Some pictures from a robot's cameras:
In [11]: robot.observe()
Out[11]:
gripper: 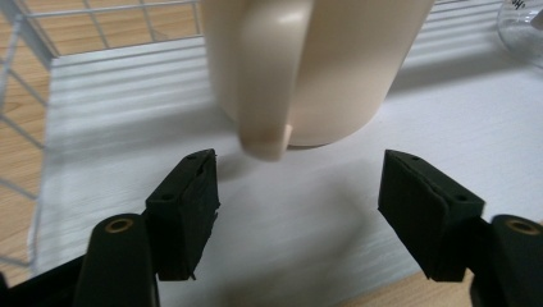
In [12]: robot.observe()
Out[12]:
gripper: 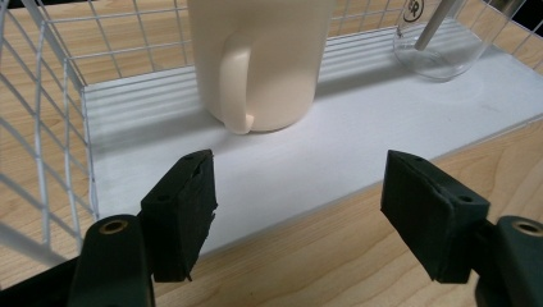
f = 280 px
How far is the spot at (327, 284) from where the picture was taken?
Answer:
15.4 centimeters
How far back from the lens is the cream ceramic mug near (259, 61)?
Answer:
14.4 centimeters
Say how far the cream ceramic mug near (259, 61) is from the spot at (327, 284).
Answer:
12.7 centimeters
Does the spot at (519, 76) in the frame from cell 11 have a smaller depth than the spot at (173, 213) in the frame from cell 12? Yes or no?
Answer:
No
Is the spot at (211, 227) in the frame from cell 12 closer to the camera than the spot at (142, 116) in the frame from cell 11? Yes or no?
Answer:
No
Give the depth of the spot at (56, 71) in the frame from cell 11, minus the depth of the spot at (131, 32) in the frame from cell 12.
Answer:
-13.4 centimeters
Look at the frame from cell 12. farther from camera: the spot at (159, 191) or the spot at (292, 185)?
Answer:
The spot at (292, 185)
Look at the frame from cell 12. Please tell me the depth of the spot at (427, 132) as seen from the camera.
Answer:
20.9 centimeters
